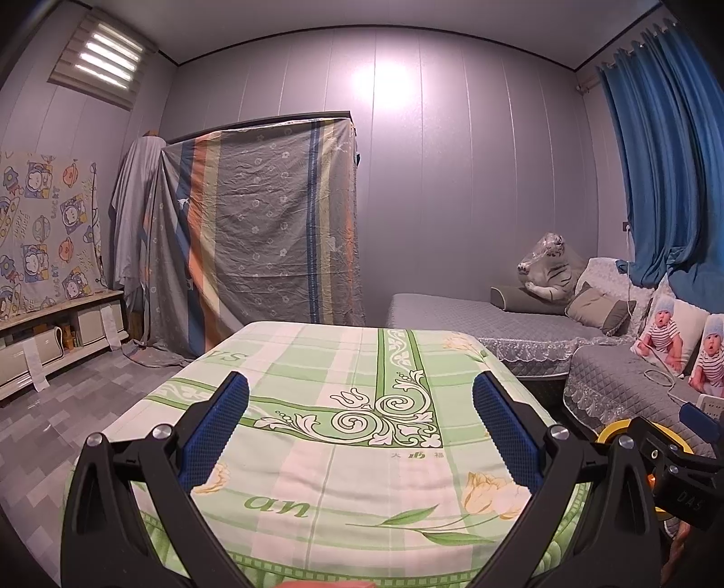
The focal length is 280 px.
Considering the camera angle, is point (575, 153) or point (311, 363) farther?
point (575, 153)

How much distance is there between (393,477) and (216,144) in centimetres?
204.1

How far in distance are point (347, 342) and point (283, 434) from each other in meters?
0.398

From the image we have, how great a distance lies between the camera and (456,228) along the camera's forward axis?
202.8 cm

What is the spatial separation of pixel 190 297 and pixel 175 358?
48.6 cm

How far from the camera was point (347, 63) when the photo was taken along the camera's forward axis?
184.3 cm

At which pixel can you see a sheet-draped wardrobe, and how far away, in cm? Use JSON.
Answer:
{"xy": [263, 226], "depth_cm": 159.1}

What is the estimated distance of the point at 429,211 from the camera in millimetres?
2023

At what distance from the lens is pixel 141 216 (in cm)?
167.8

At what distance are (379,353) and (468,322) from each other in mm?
951

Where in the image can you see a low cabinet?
(54,335)

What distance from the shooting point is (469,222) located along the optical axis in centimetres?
201.1

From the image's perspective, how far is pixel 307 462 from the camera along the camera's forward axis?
0.957 feet

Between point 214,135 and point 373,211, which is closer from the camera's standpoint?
point 214,135

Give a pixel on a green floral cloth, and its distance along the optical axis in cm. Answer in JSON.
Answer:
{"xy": [317, 362], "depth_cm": 60.0}

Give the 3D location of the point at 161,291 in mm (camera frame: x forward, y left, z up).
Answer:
(1702, 1521, 15)

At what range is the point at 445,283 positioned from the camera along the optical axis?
2.107 m

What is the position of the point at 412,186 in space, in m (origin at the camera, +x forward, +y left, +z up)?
(2.001, -0.385, 0.823)

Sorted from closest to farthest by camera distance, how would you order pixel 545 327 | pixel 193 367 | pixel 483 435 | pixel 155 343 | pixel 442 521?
pixel 442 521 < pixel 483 435 < pixel 193 367 < pixel 545 327 < pixel 155 343

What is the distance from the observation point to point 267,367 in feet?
1.809
